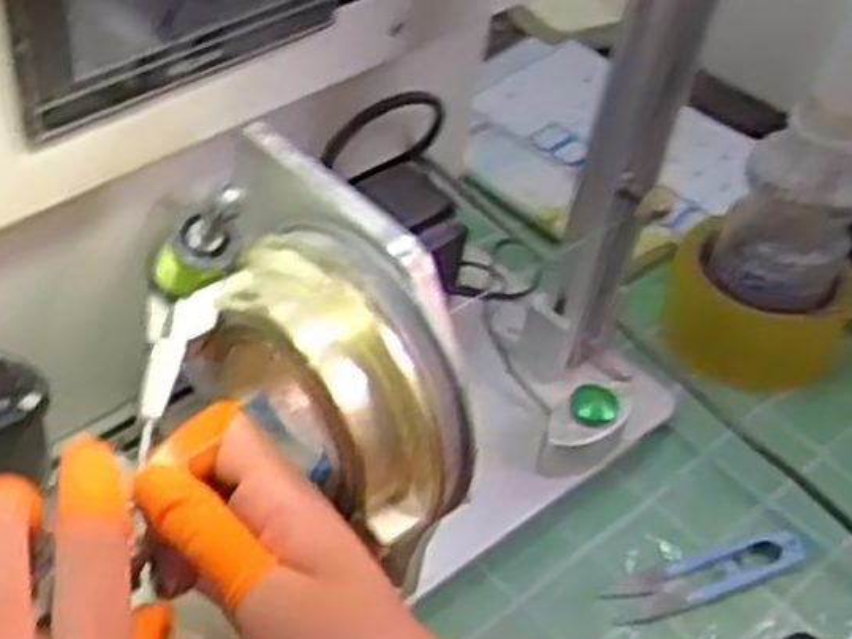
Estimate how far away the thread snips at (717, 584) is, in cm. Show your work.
Edges: (621, 606), (810, 543)
True span ≈ 9.5 cm
Span in pixels = sqrt((810 - 621)^2 + (606 - 543)^2) = 199 px
Focal length ≈ 1120 px
Depth = focal length * true span / span in pixels = 1120 * 9.5 / 199 = 53.5 cm
